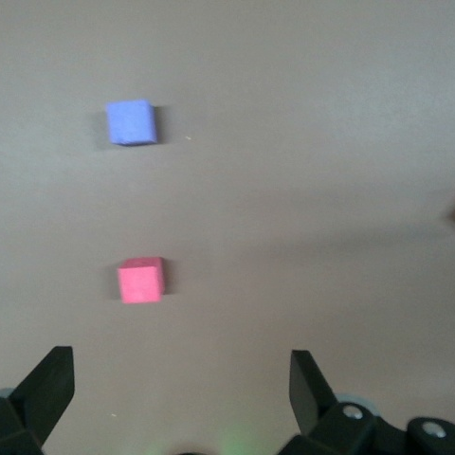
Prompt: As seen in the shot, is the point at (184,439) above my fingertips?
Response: No.

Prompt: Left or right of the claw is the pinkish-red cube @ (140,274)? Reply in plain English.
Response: To grasp the pinkish-red cube @ (140,274), the jaws have to slide left.

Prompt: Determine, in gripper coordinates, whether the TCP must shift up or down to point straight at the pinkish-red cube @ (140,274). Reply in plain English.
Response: In the tool frame, pointing straight at the pinkish-red cube @ (140,274) requires the gripper to move down.

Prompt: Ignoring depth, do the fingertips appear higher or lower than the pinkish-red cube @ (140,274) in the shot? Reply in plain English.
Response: The fingertips are lower in the shot.

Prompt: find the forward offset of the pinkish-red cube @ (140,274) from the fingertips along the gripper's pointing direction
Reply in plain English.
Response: Counting only the direction the gripper points, the pinkish-red cube @ (140,274) is ahead of the jaw tips by 41.7 centimeters.

